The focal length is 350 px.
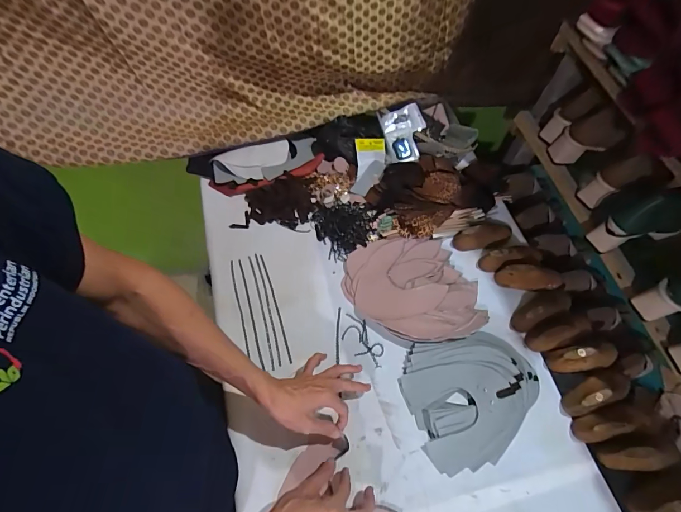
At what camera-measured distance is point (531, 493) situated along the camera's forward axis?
56.3cm

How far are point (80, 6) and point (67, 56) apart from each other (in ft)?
0.429

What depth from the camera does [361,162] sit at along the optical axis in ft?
2.659

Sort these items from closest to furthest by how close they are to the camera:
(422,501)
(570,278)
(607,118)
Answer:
(422,501) < (607,118) < (570,278)

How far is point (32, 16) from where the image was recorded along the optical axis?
644 millimetres

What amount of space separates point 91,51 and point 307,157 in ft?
1.580

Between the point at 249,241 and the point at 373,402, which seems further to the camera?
the point at 249,241

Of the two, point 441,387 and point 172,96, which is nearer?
point 441,387

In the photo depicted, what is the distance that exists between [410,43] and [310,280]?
0.586 m

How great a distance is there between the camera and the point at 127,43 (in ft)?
2.279

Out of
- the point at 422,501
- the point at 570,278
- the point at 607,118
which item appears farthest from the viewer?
the point at 570,278

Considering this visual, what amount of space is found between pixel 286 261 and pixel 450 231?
14.43 inches

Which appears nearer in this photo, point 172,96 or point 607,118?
point 607,118

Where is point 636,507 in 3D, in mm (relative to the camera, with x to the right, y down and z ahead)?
(450, 383, 539)

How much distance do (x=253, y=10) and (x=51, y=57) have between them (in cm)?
42.4

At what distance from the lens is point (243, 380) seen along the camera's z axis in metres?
0.470

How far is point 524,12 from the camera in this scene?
801 millimetres

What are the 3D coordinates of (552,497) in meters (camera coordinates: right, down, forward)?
(0.336, 0.382, 0.562)

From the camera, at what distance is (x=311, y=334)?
679 mm

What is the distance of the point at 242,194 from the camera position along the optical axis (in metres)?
0.819

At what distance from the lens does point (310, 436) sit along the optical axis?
22.83 inches

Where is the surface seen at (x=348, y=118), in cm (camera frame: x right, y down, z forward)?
(1.8, -33.6, 86.5)

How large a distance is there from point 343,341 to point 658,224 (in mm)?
563
